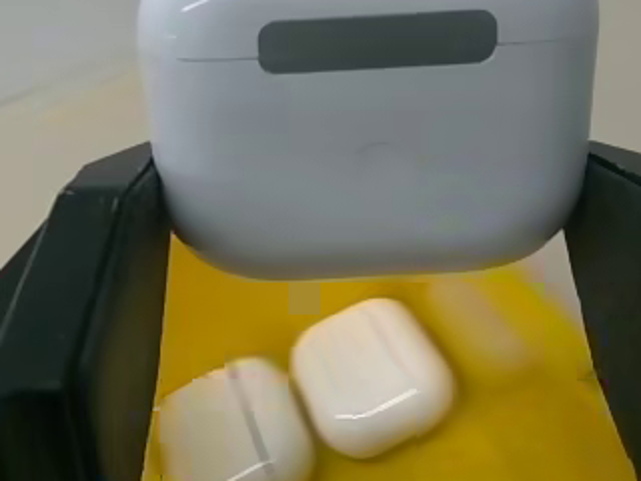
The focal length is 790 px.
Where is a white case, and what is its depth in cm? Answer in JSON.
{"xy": [371, 73], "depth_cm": 8.1}
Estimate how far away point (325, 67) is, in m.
0.081
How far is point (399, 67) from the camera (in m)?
0.080
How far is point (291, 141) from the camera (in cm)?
8.3
